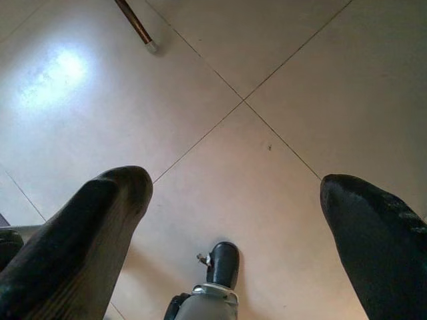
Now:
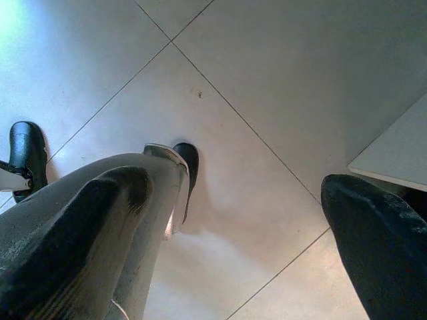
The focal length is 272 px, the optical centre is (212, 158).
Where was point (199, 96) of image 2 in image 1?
[269, 148]
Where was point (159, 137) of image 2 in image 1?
[231, 186]
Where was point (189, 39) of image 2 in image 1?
[260, 98]
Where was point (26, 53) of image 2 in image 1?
[119, 113]
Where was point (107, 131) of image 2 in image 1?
[183, 180]
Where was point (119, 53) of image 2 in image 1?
[197, 111]
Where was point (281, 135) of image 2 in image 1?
hidden
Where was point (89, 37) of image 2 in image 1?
[172, 98]
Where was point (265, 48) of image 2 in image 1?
[330, 104]
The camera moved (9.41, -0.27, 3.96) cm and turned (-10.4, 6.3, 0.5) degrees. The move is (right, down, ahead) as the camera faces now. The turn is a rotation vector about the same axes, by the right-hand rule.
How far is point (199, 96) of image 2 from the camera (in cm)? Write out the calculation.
In image 1: (269, 148)
Lens distortion: small
Corrected for the turn = (269, 148) rotated by (10.4, -6.3, -0.5) degrees = (239, 98)
Disparity in x = 239 - 199 = 40 px
Pixels from centre = 239 - 212 = 27 px
Depth = (focal length * move right - pixels from centre * move ahead) / disparity = (272 * 9.41 - 27 * 3.96) / 40 = (2559.52 - 106.92) / 40 = 2452.6 / 40 = 61.3 cm
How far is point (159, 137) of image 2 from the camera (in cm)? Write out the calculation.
In image 1: (231, 186)
Lens distortion: small
Corrected for the turn = (231, 186) rotated by (10.4, -6.3, -0.5) degrees = (201, 136)
Disparity in x = 201 - 159 = 42 px
Pixels from centre = 201 - 212 = -11 px
Depth = (focal length * move right - pixels from centre * move ahead) / disparity = (272 * 9.41 - (-11) * 3.96) / 42 = (2559.52 - (-43.56)) / 42 = 2603.08 / 42 = 62.0 cm
